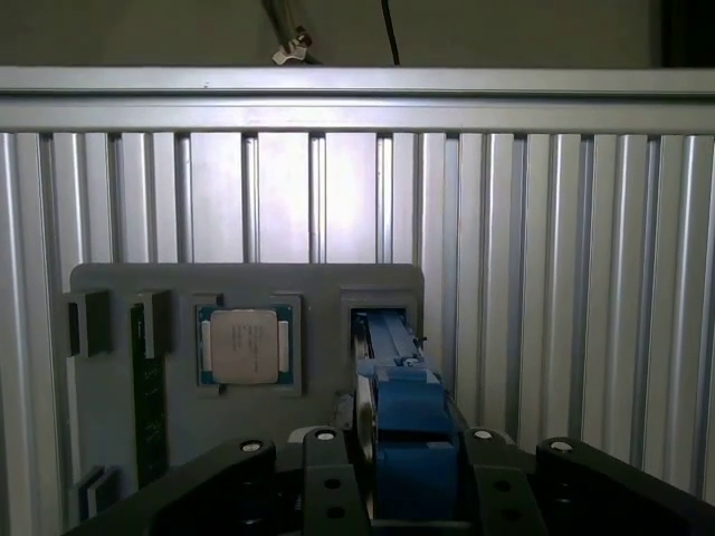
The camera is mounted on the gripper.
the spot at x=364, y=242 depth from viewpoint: 10.2 inches
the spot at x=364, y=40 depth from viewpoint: 32.5 inches
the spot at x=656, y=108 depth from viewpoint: 10.1 inches
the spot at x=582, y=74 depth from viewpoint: 9.9 inches
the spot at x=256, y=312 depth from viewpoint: 9.5 inches
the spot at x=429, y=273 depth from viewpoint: 10.4 inches
